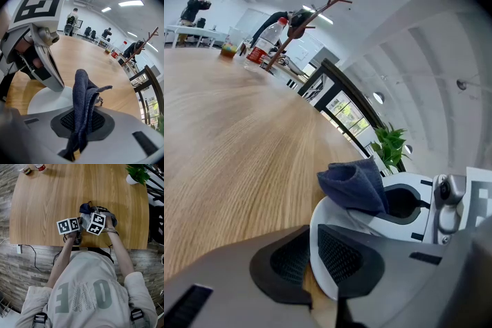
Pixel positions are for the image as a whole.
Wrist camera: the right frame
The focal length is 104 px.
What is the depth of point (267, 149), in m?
0.130
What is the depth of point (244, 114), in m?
0.131
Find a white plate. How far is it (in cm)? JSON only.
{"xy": [333, 213], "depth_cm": 14.2}
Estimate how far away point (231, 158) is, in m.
0.089
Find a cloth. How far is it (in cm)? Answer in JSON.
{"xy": [355, 183], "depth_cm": 9.0}
